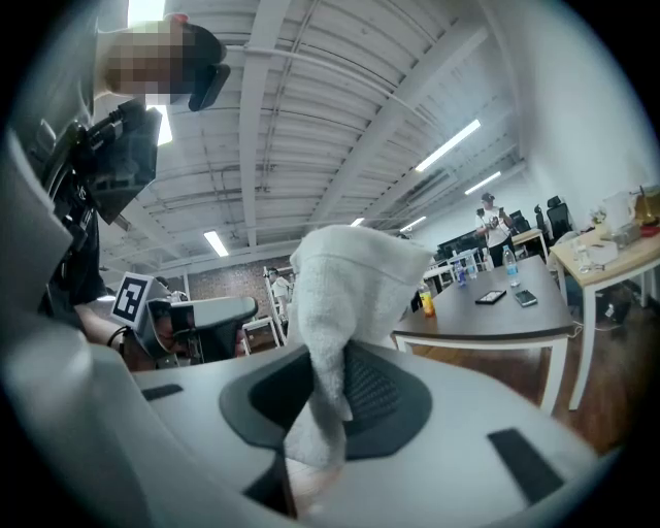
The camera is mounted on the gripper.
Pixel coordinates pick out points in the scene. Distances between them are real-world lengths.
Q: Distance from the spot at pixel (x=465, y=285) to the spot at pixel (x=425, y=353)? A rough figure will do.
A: 1.1 m
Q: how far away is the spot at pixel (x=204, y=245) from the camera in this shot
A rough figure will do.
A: 3.5 m
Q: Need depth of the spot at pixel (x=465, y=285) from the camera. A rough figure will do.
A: 1.0 m
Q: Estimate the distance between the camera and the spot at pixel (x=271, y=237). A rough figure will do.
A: 4.5 m
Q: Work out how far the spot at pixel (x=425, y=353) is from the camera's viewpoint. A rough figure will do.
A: 1.6 m
